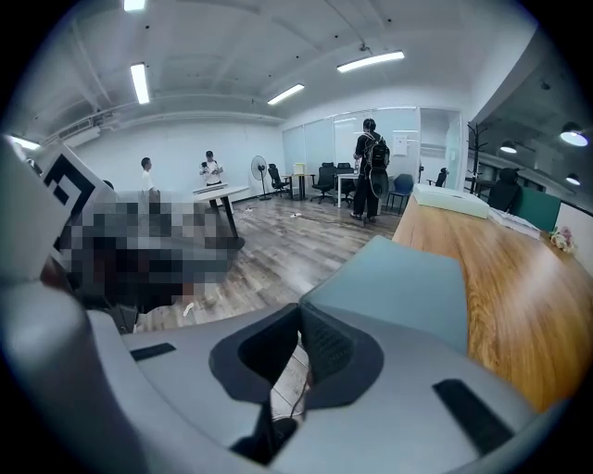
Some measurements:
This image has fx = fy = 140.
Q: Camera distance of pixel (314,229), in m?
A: Close to 2.116 m.
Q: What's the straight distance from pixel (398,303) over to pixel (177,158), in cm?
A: Straight line: 461.5 cm.
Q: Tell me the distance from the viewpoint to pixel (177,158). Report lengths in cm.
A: Pixel (177,158) sits about 266.7 cm away.
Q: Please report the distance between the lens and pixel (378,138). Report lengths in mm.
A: The depth is 1632 mm.
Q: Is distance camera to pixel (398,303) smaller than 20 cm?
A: Yes
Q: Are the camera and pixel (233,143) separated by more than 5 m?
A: No
